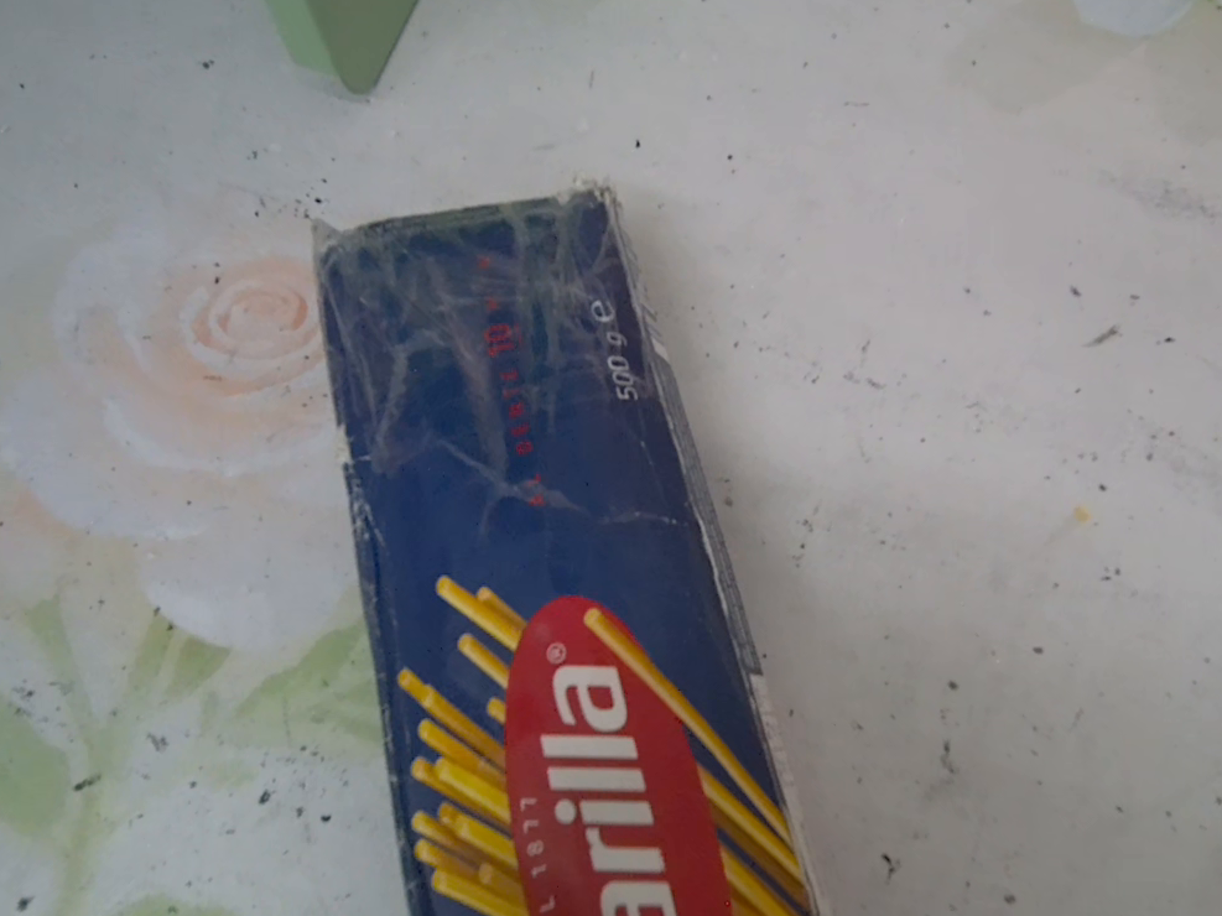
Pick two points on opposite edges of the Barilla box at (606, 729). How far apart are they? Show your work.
Real size ~ 6.7 cm
Endpoints: (390, 772), (760, 700)
Apparent size = sqrt((760 - 390)**2 + (772 - 700)**2) = 377 px
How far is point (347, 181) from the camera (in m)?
0.22
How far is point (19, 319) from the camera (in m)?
0.20
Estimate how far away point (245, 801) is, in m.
0.18
